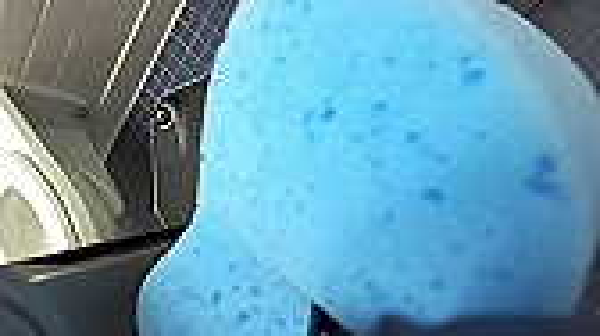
Q1. Who's farther from the camera here, pixel (73, 55) or pixel (116, 134)?
A1. pixel (116, 134)

Q2. What's the camera's distance to pixel (44, 112)?
A2. 88.8 centimeters

Q3. Which is nearer to the camera, would you say: pixel (48, 223) or pixel (51, 80)?
A3. pixel (48, 223)

